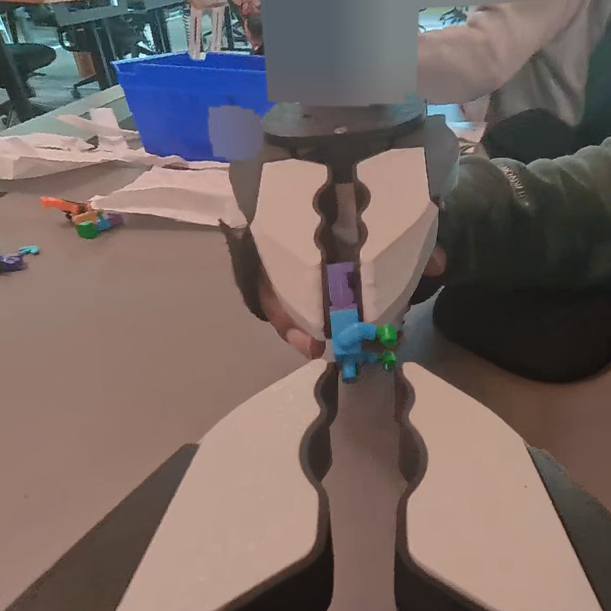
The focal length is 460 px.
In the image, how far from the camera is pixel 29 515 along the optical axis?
218 millimetres

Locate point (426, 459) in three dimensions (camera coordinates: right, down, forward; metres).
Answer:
(0.024, 0.030, 0.084)

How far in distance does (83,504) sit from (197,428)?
0.209 feet

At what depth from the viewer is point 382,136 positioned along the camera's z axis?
0.20m

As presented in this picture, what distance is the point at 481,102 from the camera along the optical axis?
2.817 ft

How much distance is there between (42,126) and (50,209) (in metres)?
0.40

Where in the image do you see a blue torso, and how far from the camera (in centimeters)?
(347,339), 13.1 centimeters

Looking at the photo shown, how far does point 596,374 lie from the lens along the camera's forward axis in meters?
0.27

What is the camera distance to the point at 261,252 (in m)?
0.16

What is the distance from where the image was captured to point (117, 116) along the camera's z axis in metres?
0.95

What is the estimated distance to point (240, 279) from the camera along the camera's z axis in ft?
0.68

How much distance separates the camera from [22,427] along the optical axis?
268 mm

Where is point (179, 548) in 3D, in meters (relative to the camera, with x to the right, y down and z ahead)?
(-0.019, 0.038, 0.069)

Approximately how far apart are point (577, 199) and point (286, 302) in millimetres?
250
